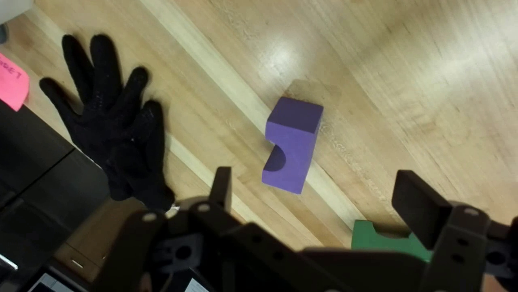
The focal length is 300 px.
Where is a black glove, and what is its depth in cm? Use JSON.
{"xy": [117, 121], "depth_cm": 32.7}
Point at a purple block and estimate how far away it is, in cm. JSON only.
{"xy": [293, 150], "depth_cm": 23.6}
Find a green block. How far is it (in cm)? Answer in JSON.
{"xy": [384, 239], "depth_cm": 29.8}
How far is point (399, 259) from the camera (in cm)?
9.1
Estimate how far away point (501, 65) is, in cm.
18.1
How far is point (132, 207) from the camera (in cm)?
249.4
